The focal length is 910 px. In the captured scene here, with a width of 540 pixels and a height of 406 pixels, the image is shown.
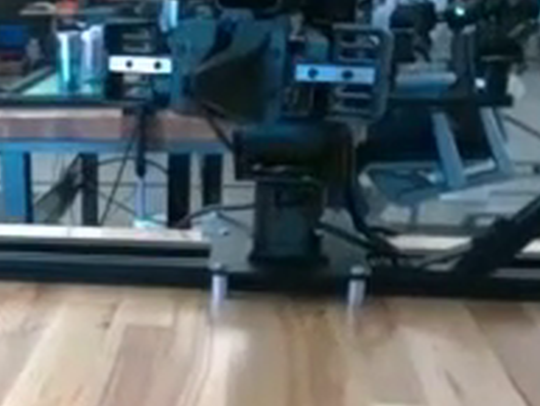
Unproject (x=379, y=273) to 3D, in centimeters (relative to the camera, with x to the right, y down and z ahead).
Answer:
(8.3, 5.8, 76.9)

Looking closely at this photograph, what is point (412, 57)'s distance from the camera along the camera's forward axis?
2.67 metres

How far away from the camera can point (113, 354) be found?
0.62 m

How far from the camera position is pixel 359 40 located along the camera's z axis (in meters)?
0.59

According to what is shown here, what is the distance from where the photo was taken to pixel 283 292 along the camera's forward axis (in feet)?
2.50

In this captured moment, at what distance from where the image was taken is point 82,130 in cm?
181.5

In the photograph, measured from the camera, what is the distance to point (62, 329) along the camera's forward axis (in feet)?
2.16

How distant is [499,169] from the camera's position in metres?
3.25

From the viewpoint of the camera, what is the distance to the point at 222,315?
2.309 ft

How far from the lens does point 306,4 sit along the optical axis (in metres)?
0.66
